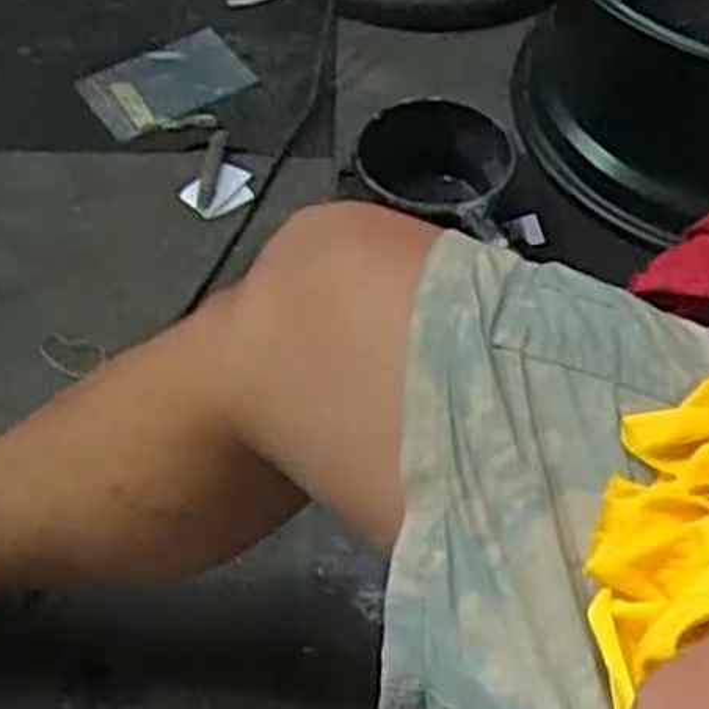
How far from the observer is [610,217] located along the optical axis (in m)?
0.956

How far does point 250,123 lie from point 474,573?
0.749 m

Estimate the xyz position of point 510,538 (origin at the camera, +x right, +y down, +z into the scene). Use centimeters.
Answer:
(5.7, 6.7, 37.8)

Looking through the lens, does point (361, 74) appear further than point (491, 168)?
Yes

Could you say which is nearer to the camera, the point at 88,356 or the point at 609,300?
the point at 609,300

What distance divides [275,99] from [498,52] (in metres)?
0.247

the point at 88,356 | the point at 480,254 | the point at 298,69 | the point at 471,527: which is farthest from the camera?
the point at 298,69

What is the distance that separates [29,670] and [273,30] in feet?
2.299

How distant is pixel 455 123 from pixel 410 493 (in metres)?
0.566

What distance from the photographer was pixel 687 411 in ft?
1.222

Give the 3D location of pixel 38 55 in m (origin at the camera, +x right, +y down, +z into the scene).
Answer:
(-0.320, -0.303, 1.088)

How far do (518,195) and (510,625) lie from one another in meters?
0.631

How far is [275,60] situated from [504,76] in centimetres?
24.0

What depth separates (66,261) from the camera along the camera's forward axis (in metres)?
0.935

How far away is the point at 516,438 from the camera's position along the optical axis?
39.2 cm

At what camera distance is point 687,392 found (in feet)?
1.294

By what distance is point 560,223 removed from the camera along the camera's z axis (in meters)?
0.953

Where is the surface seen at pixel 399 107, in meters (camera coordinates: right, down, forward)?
(0.038, -0.211, 0.897)

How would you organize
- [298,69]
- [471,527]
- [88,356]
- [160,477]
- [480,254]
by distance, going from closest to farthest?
[471,527], [480,254], [160,477], [88,356], [298,69]

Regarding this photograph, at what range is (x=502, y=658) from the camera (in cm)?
37.9

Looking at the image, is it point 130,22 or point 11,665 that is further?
point 130,22

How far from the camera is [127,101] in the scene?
3.448ft

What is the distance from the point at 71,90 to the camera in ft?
3.446
